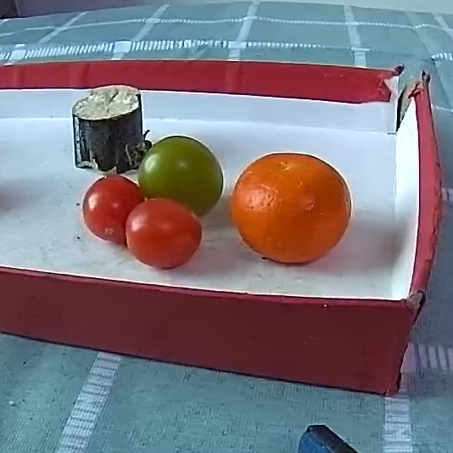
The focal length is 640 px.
Question: which one closer to camera, the tray or the red tomato at (160, 231)?
Answer: the tray

Question: What would you say the width of the red tomato at (160, 231) is?
Answer: about 2.7 cm

